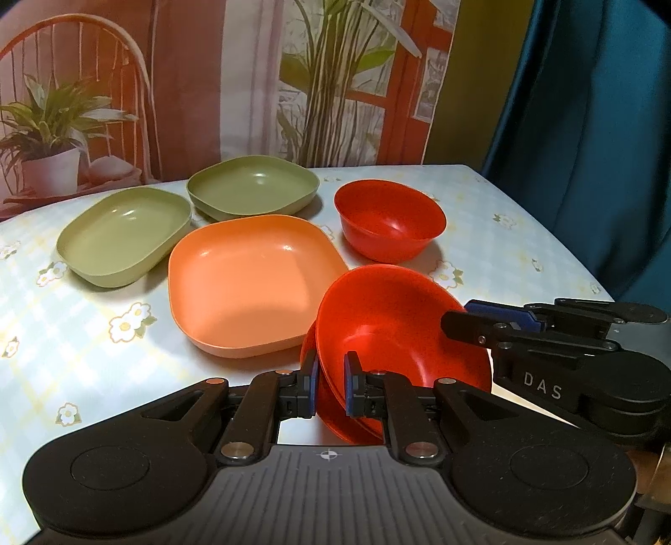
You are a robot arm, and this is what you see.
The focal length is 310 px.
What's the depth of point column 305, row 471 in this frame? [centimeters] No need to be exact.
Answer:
5 centimeters.
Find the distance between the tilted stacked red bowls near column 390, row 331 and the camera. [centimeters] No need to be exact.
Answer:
20 centimeters.
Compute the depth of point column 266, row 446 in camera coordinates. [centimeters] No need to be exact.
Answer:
6 centimeters.
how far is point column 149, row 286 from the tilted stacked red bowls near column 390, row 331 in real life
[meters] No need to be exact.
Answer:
0.22 meters.
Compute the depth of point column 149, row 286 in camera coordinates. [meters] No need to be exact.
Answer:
0.26 meters.
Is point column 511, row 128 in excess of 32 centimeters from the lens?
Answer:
Yes.
